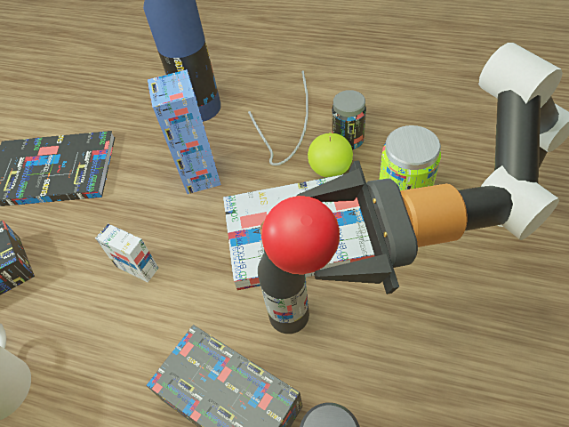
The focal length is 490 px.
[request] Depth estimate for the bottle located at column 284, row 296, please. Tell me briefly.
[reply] Close to 0.611 meters.
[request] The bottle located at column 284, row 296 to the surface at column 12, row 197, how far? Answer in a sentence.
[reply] I'd say 0.576 meters.
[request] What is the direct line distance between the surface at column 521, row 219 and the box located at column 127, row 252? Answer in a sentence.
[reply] I get 0.517 meters.
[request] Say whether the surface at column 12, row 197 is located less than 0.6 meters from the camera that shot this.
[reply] no
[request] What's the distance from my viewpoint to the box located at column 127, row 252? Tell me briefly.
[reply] About 0.710 meters from the camera.
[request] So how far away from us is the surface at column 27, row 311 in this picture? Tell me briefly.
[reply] Around 0.767 meters.
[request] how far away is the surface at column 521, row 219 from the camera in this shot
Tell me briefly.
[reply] Somewhere near 0.465 meters.
